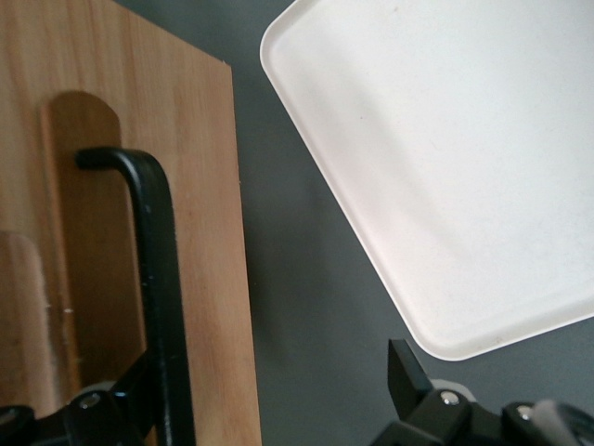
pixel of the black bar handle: (156, 279)
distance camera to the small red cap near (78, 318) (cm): Can't see any small red cap
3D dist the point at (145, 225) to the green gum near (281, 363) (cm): Not in frame
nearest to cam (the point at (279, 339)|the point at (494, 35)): point at (494, 35)
